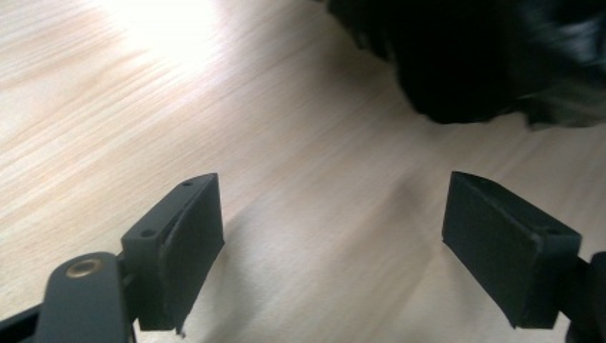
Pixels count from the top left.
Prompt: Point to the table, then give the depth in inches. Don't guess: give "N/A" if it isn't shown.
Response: column 165, row 43, 6.3 in

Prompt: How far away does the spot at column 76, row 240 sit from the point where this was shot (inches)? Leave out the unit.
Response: 4.4

